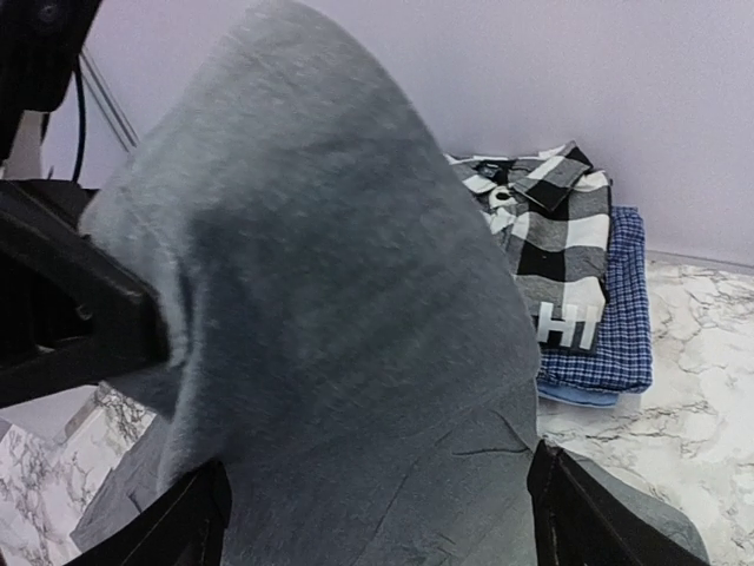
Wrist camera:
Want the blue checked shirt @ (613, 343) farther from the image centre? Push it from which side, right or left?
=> left
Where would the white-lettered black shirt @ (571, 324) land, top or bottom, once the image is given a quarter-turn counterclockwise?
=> top
